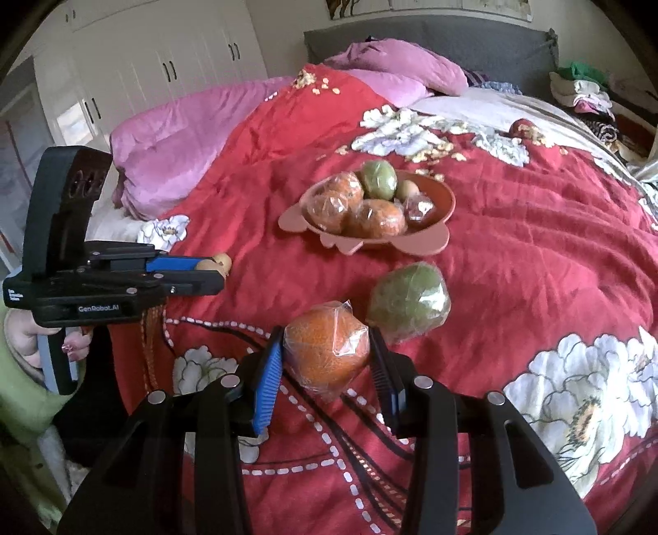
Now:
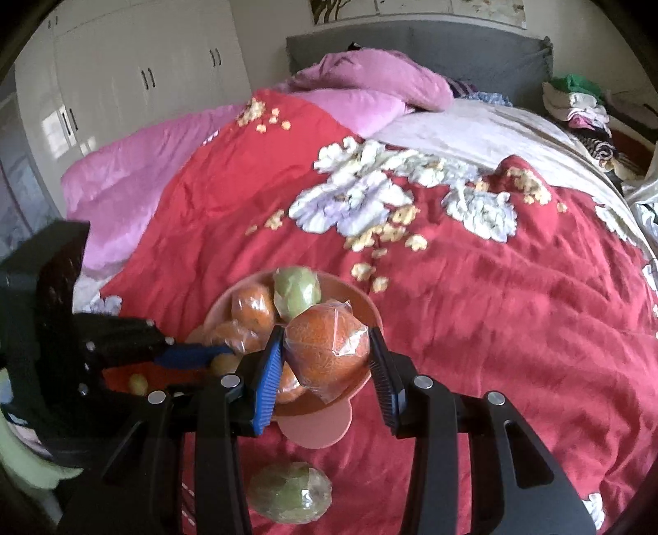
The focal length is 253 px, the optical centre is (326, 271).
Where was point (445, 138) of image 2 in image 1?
[464, 112]
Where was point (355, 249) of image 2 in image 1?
[414, 161]
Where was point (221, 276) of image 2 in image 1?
[304, 180]
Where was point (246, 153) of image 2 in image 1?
[306, 108]
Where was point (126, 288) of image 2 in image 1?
[190, 210]
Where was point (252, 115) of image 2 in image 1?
[307, 81]
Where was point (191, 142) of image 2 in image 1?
[252, 99]
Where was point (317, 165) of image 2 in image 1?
[362, 124]
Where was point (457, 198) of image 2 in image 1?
[482, 139]
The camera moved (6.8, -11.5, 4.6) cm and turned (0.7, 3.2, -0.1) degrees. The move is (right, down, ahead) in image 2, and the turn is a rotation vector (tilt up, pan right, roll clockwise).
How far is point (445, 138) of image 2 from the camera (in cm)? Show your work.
In image 1: (464, 112)
Lens distortion: too large to triangulate
Depth ≈ 52.1 cm
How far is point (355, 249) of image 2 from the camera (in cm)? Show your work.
In image 1: (414, 161)
Lens distortion: too large to triangulate
Depth ≈ 24.8 cm
